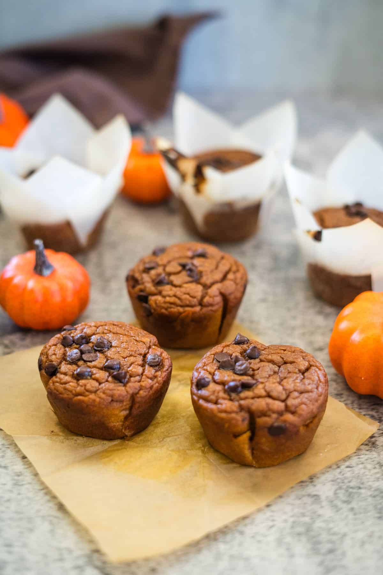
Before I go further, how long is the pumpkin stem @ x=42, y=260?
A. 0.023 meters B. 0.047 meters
A.
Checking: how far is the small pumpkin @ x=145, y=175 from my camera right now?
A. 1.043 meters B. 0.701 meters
B.
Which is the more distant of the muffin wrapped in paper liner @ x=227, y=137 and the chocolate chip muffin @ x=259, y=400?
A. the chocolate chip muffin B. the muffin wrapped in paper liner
B.
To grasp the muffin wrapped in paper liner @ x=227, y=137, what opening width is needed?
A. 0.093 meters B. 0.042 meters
A.
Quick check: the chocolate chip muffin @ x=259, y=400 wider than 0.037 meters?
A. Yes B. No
A.
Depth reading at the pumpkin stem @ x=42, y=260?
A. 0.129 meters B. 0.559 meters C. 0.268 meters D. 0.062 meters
B.
